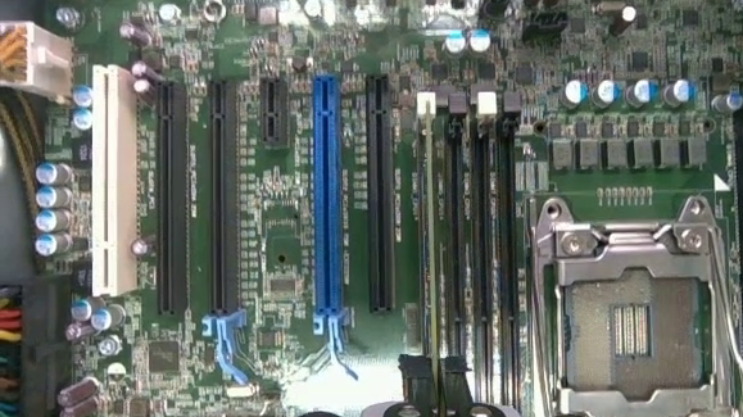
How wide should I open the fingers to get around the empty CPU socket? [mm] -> 47 mm
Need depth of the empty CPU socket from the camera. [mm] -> 193 mm
